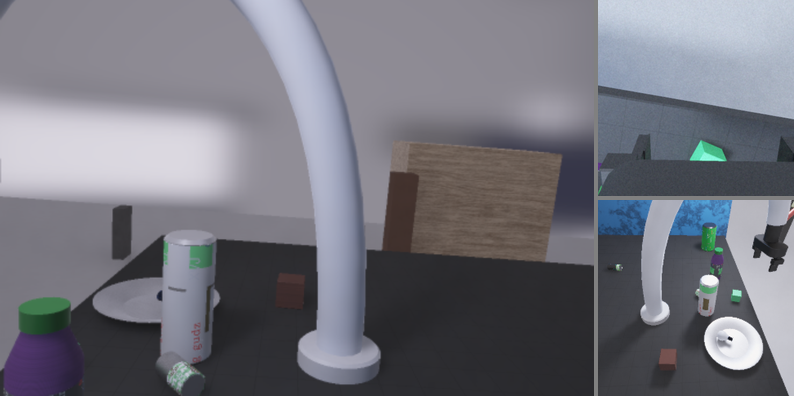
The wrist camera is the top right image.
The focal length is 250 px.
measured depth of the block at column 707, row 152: 28 centimeters
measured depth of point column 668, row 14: 93 centimeters
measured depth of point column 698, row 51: 98 centimeters
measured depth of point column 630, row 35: 93 centimeters
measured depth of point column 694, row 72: 101 centimeters
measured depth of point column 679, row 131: 30 centimeters
